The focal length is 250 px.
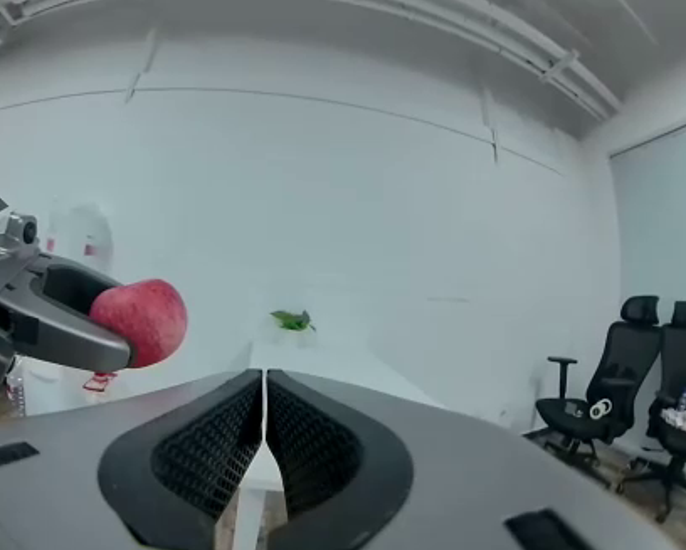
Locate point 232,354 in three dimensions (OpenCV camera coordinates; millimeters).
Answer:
(-535, 414, 1182)

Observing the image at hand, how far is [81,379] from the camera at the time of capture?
76.3 cm

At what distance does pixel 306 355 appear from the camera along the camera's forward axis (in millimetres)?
1136

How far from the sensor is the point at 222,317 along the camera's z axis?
1164 millimetres

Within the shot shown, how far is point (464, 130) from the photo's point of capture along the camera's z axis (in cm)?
152.5

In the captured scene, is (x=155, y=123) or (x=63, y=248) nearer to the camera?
(x=63, y=248)

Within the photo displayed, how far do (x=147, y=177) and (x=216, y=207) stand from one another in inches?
17.86

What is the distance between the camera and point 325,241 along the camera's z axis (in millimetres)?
1290

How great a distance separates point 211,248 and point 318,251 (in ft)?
1.803

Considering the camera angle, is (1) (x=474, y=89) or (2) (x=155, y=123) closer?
(2) (x=155, y=123)

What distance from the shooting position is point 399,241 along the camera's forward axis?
1396mm

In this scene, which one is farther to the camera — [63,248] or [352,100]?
[352,100]

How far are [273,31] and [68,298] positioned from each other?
6.473 feet

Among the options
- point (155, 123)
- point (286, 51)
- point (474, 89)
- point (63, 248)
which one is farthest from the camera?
point (474, 89)

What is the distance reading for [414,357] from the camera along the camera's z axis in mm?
1434

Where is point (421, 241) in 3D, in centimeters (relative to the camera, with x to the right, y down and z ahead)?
(43.7, -17.9, 143.0)

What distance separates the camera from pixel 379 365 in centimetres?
115.1

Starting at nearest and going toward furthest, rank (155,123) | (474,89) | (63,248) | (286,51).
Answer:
(63,248)
(155,123)
(286,51)
(474,89)

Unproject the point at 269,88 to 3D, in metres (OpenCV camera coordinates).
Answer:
(-0.375, -1.088, 1.197)

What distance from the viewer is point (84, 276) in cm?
14.8

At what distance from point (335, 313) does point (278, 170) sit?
0.801 metres

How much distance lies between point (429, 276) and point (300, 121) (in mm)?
1121

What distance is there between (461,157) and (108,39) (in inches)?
106.14
